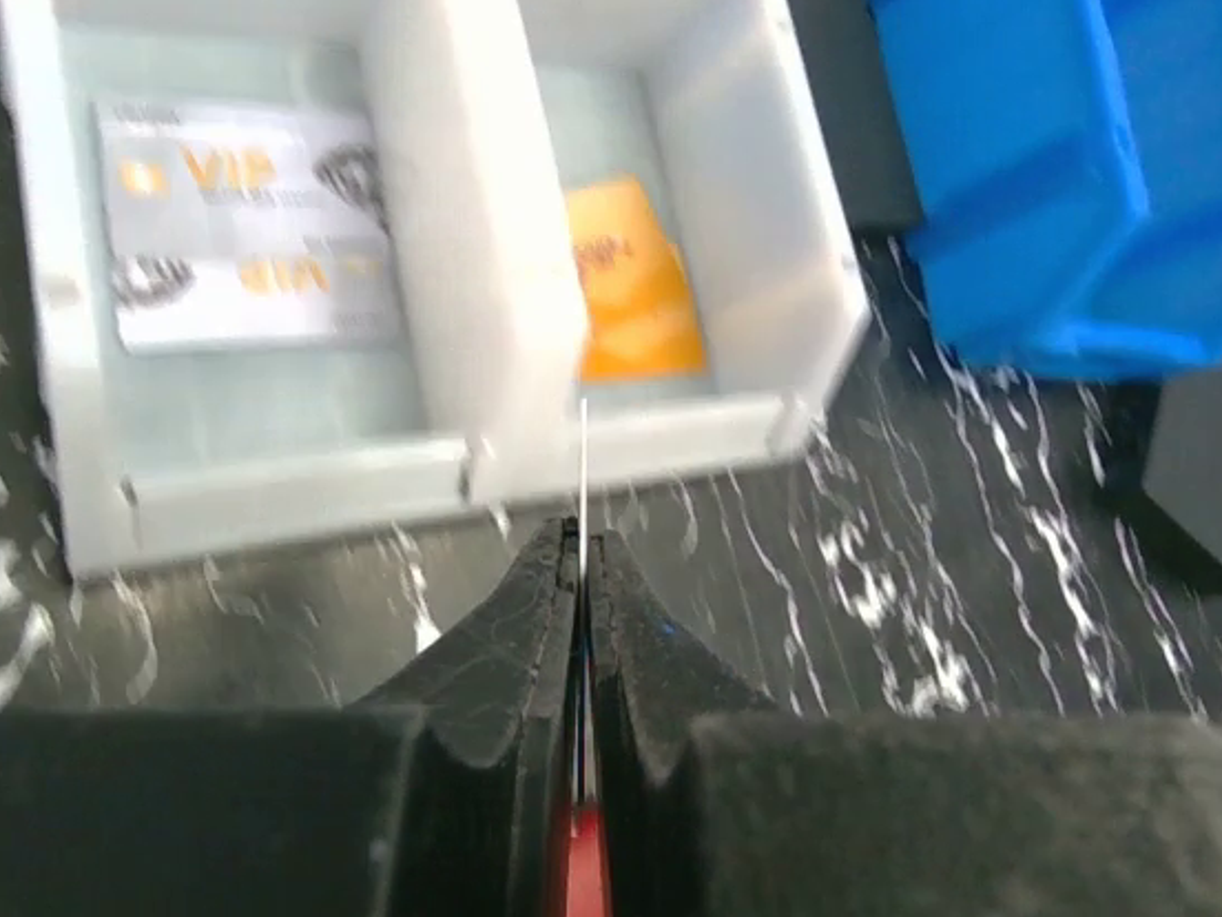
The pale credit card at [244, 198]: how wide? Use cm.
8.4 cm
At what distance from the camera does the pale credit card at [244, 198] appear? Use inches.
11.8 in
